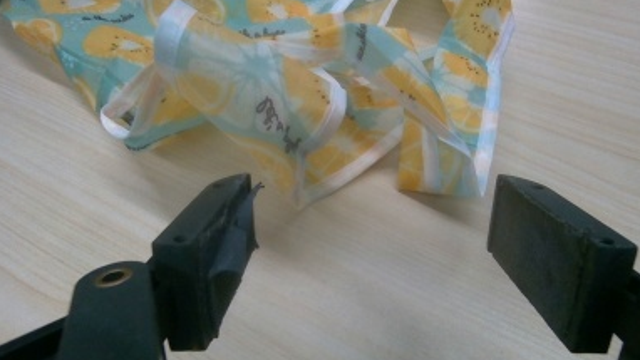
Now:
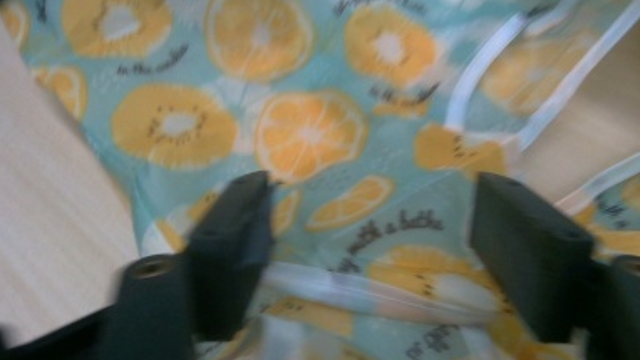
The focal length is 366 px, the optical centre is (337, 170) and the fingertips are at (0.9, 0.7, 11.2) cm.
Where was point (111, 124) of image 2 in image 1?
[82, 45]
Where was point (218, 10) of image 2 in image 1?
out of view
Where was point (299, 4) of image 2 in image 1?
out of view
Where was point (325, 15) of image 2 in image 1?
out of view
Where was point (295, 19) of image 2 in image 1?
out of view
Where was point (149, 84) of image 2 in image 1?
[107, 25]
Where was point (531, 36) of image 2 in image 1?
[370, 0]
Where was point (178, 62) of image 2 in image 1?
[127, 21]
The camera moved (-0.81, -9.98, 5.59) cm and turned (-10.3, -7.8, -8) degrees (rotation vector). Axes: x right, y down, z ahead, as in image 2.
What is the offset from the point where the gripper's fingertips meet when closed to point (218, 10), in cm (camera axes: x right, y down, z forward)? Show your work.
Match in image 1: out of view, so can't triangulate
Estimated depth ≈ 16.9 cm
Right of the camera = (x - centre x) · depth / focal length = (218 - 337) · 16.9 / 366 = -5.5 cm
Down from the camera = (y - centre y) · depth / focal length = (10 - 170) · 16.9 / 366 = -7.4 cm
Offset = (right, down, depth) - fingertips = (-5.5, -7.4, 16.9) - (0.9, 0.7, 11.2) = (-6.4, -8.1, 5.7) cm
Between the fingers? no
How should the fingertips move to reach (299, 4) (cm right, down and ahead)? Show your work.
Match in image 1: out of view, so can't triangulate
Estimated depth ≈ 17.2 cm
Right of the camera = (x - centre x) · depth / focal length = (299 - 337) · 17.2 / 366 = -1.8 cm
Down from the camera = (y - centre y) · depth / focal length = (4 - 170) · 17.2 / 366 = -7.8 cm
Offset = (right, down, depth) - fingertips = (-1.8, -7.8, 17.2) - (0.9, 0.7, 11.2) = (-2.7, -8.5, 6.0) cm
Between the fingers? no
